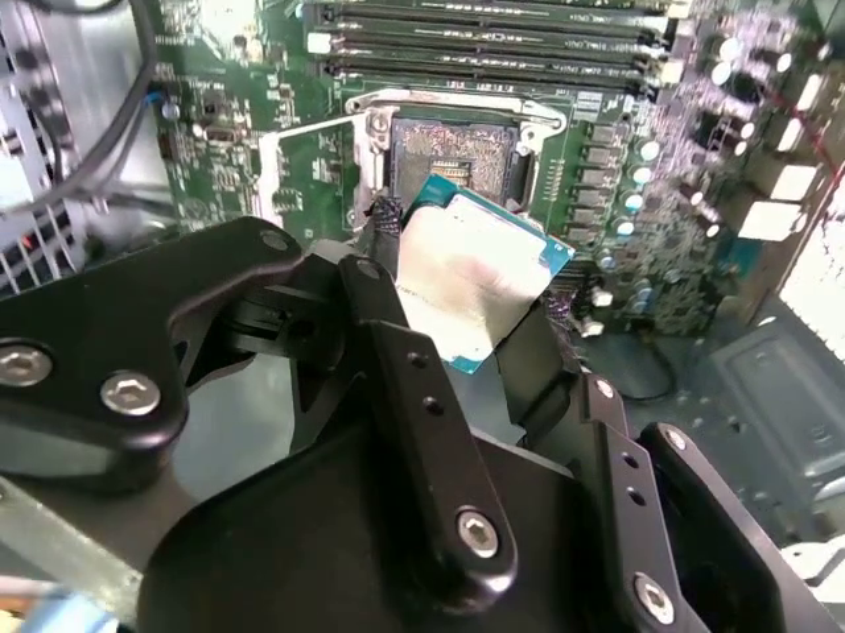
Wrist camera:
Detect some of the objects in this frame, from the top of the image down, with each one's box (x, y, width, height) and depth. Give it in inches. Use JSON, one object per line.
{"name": "black cable", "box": [0, 0, 156, 216], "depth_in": 8.2}
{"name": "green computer motherboard", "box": [157, 0, 668, 335], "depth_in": 9.8}
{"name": "black cable", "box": [22, 99, 43, 86], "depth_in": 10.7}
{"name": "metal CPU socket", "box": [388, 119, 131, 87], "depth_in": 9.9}
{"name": "black cable", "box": [103, 193, 75, 25], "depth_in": 11.5}
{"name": "black cable", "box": [619, 332, 60, 73], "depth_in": 10.8}

